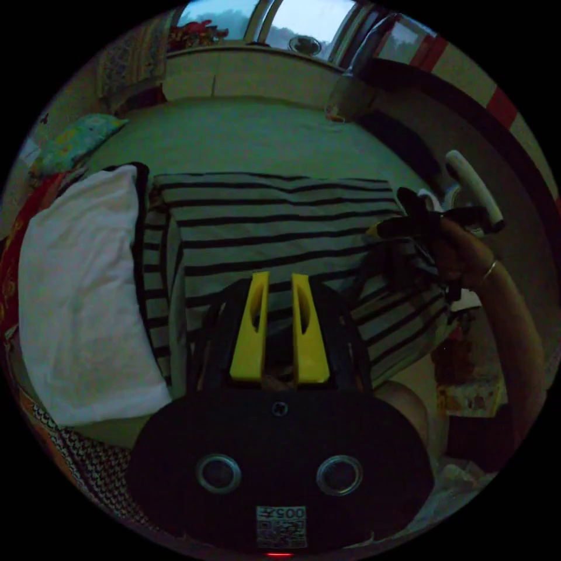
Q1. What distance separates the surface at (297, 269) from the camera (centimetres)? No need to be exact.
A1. 34 centimetres or so.

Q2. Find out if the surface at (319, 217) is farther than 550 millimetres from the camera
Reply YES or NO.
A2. NO

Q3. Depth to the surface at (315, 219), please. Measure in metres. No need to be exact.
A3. Approximately 0.40 metres.

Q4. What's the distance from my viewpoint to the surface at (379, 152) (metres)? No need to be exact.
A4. The depth is 0.86 metres.

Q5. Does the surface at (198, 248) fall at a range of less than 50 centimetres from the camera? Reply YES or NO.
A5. YES

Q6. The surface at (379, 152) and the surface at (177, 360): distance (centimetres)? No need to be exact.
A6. Roughly 159 centimetres.

